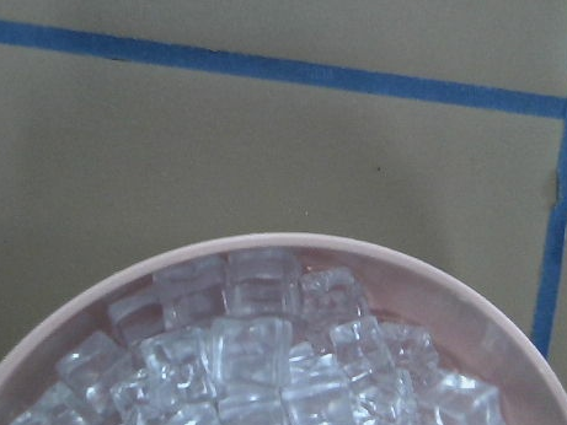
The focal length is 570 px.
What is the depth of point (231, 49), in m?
0.251
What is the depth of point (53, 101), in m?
0.247
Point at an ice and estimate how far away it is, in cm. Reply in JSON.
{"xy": [250, 348], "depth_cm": 19.3}
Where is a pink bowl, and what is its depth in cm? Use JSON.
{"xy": [474, 333], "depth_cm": 18.2}
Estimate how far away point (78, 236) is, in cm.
25.1
